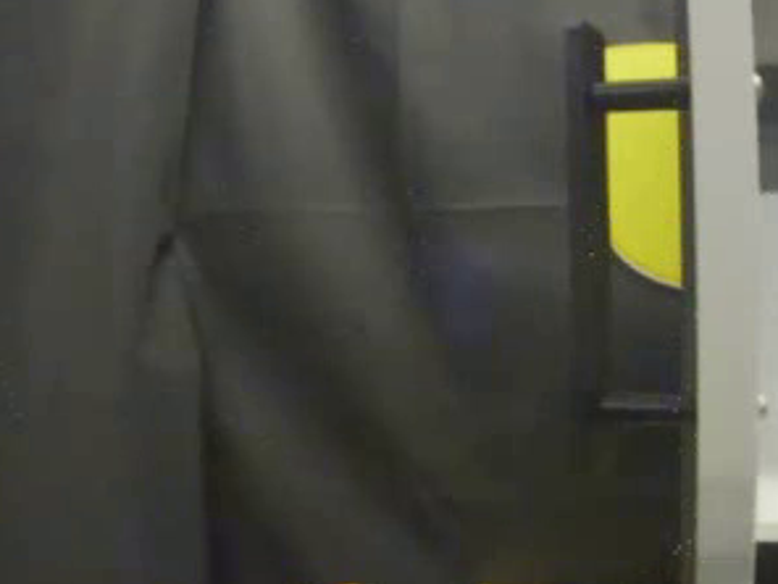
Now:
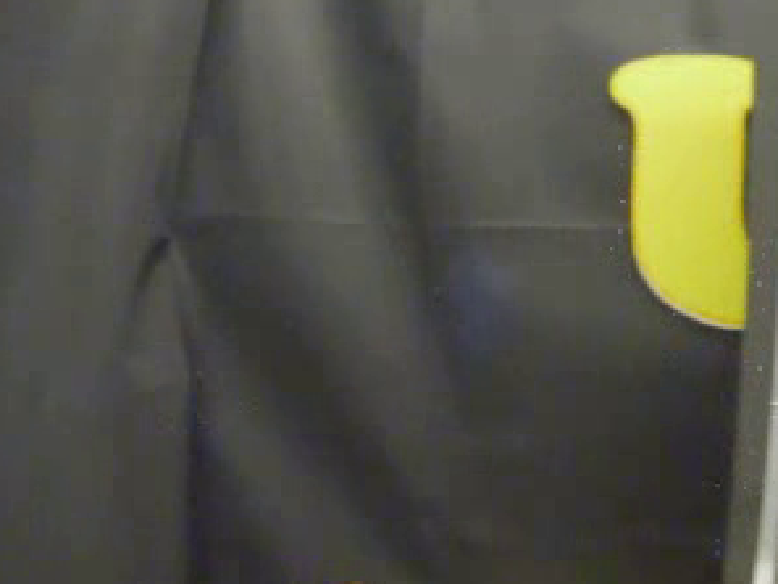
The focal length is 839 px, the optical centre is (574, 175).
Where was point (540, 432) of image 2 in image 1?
[524, 397]
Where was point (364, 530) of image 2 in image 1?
[366, 496]
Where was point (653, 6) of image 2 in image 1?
[607, 2]
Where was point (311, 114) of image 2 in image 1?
[298, 113]
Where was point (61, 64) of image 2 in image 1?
[68, 76]
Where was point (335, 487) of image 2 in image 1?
[338, 457]
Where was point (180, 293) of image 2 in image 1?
[184, 284]
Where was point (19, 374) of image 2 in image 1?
[45, 363]
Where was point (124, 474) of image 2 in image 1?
[143, 454]
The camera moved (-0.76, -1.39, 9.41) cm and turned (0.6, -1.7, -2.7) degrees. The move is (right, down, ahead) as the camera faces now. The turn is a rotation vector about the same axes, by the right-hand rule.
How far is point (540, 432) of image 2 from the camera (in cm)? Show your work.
Same point in image 1: (524, 397)
Lens distortion: too large to triangulate
Depth ≈ 96.5 cm
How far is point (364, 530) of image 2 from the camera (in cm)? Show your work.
Same point in image 1: (366, 496)
Lens distortion: too large to triangulate
Depth ≈ 97.5 cm
